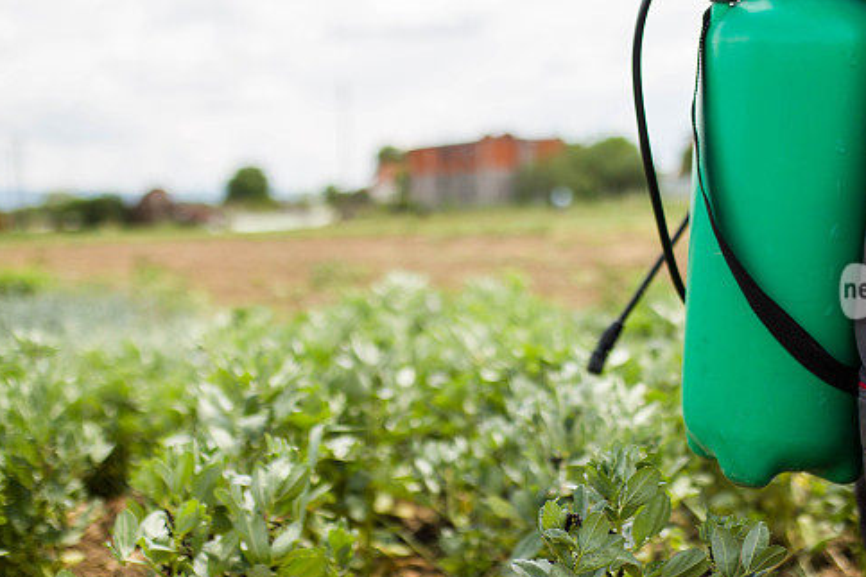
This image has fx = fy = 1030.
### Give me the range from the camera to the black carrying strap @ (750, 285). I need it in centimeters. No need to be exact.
About 86 cm.

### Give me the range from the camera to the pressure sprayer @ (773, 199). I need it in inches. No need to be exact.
Roughly 34 in from the viewpoint.

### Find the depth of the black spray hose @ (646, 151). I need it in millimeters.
That's 957 mm.

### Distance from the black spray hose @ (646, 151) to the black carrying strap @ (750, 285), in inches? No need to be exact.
Roughly 7 in in a straight line.

